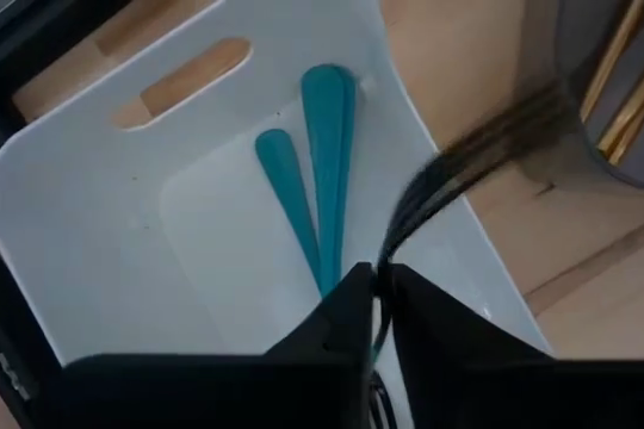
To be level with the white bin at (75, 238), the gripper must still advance 34 mm.
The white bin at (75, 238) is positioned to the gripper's left.
